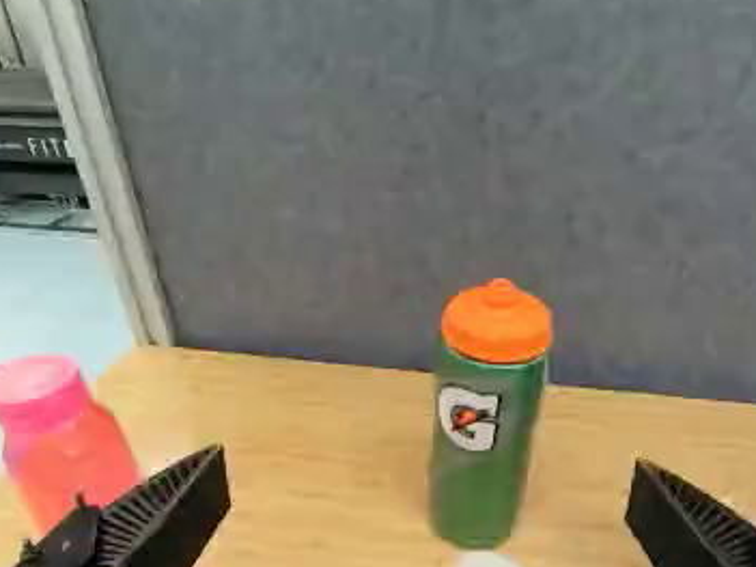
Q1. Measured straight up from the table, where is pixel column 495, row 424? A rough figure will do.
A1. About 14 centimeters

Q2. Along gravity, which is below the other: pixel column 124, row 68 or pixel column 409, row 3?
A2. Pixel column 124, row 68

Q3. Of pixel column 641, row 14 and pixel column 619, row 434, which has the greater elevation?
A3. Pixel column 641, row 14

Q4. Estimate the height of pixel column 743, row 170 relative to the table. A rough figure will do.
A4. About 25 centimeters

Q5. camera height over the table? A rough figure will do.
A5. About 37 centimeters

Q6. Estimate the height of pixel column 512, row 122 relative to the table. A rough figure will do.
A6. About 28 centimeters

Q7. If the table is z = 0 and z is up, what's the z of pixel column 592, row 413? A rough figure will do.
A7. About 0 centimeters

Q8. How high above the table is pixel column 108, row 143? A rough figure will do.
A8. About 24 centimeters

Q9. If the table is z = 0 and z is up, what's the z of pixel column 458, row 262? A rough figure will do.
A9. About 13 centimeters

